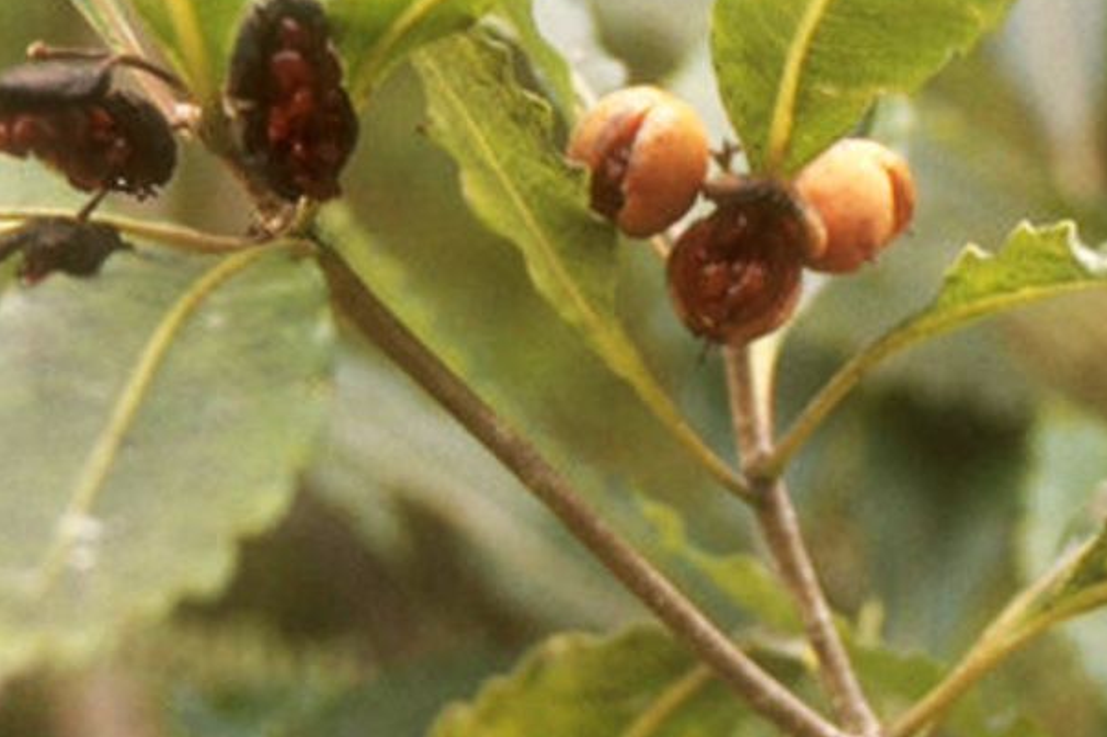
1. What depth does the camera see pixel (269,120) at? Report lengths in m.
0.241 m
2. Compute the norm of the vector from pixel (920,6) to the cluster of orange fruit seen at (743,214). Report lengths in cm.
2.4 cm
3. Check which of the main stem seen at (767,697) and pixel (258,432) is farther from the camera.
the main stem seen at (767,697)
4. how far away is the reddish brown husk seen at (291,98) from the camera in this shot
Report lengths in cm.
24.0 cm
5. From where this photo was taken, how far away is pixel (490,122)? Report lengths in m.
0.256 m
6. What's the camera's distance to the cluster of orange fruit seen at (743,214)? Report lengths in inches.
10.2 in
